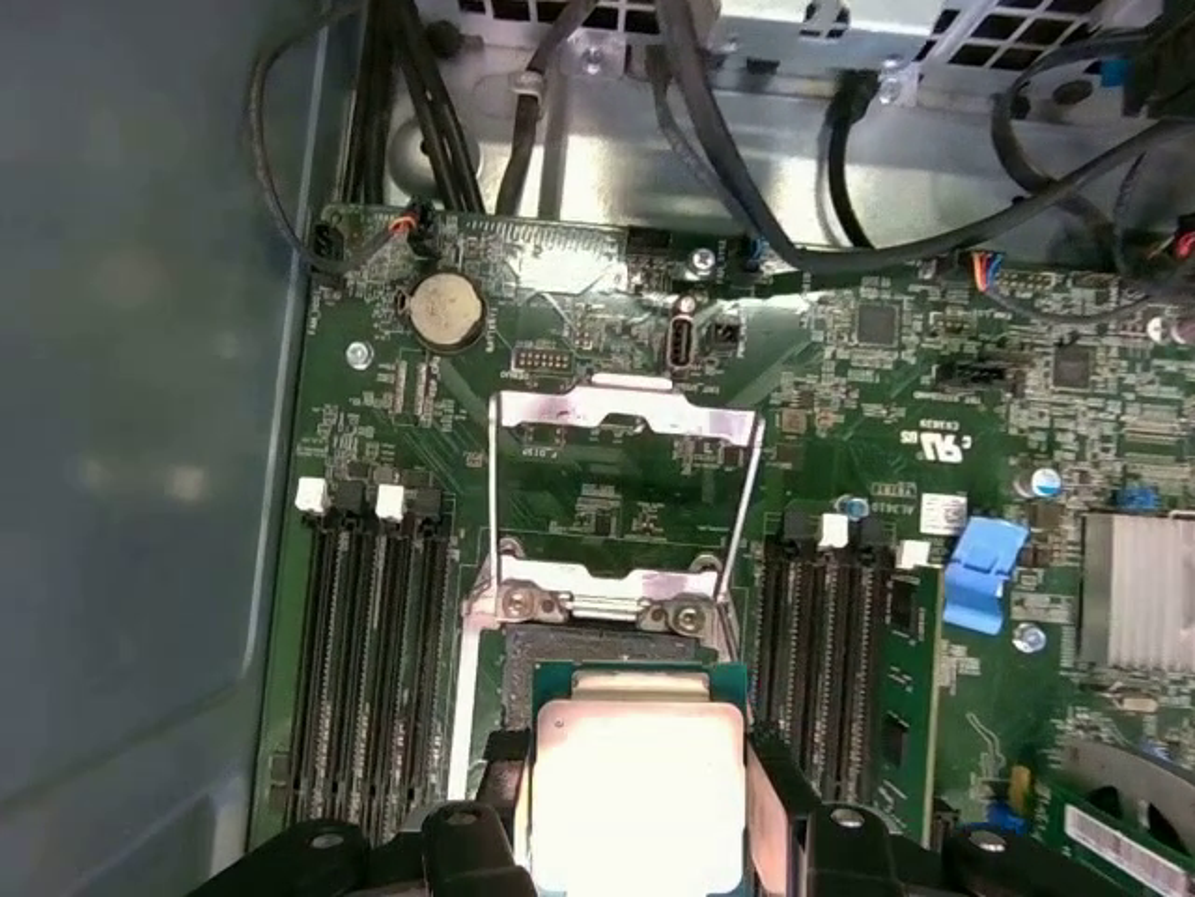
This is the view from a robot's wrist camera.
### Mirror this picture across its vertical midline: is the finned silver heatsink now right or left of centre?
left

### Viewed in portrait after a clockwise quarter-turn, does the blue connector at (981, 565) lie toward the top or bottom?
bottom

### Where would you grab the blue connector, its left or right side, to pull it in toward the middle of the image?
left

